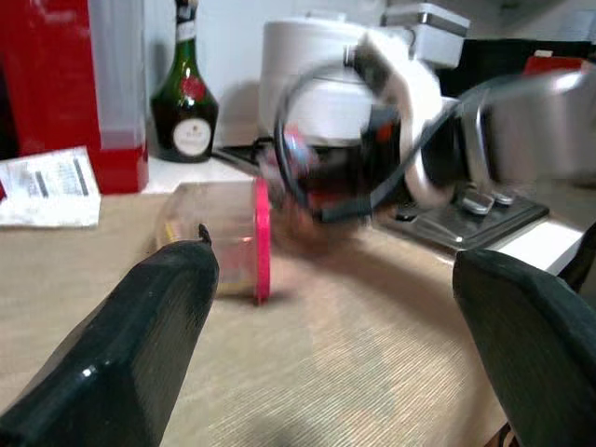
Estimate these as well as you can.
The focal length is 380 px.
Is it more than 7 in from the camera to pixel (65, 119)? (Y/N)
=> Y
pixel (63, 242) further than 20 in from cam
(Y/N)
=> N
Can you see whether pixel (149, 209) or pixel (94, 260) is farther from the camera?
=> pixel (149, 209)
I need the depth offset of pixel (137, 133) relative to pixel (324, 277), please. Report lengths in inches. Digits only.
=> 5.3
